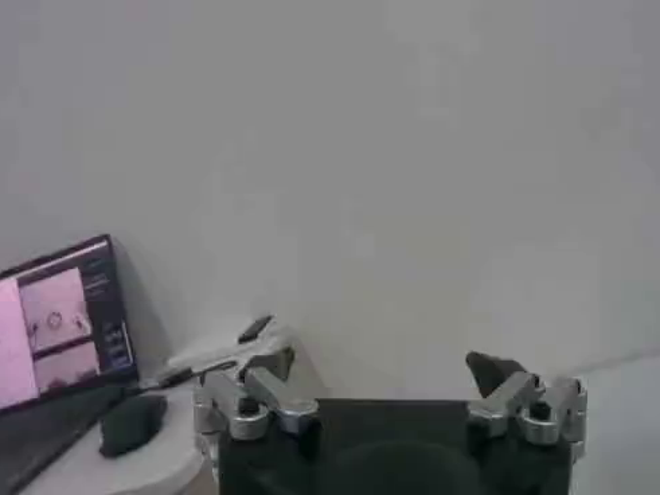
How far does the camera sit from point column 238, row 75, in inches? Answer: 27.4 inches
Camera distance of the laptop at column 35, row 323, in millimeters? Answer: 821 millimeters
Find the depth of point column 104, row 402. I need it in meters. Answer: 0.688 meters
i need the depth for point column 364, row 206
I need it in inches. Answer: 26.9 inches
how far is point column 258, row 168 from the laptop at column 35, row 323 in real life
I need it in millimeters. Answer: 495 millimeters
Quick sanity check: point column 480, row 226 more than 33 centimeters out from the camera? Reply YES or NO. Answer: YES
